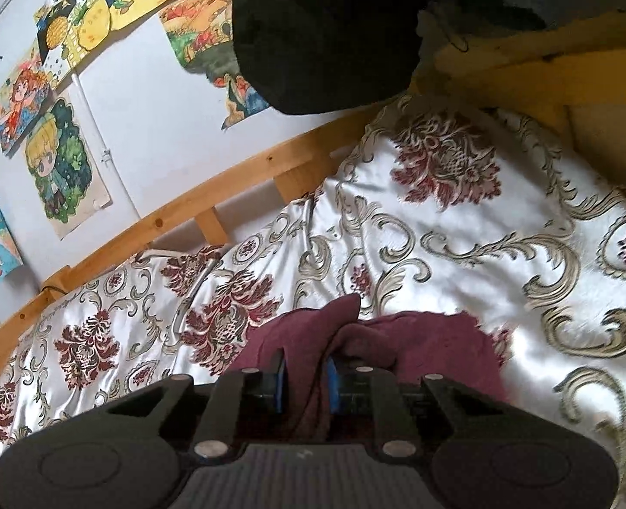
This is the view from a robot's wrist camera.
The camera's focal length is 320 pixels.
**What depth would a depth sensor at the camera report for the point at (58, 275)? Use centimeters.**
about 68.7 centimeters

**Would the point at (303, 176) be more than 120 centimeters from the camera in this shot?**
nope

**Give me the range from the camera to the point at (192, 140). Use centimeters.**
about 64.6 centimeters

**Measure the straight-line distance from the point at (192, 140) to the point at (303, 176). Use centimeters.**
about 27.2 centimeters

**Where along the depth axis is the point at (184, 93), counting from the camera? Use centimeters.**
about 60.8 centimeters

**Judge whether the point at (160, 221) lies more than 100 centimeters away from the camera.**
nope

**What's the distance from my viewpoint to the point at (163, 159)? Use centimeters.**
about 66.0 centimeters

**What's the camera depth reading for the point at (43, 173)? Use centimeters.**
about 65.4 centimeters

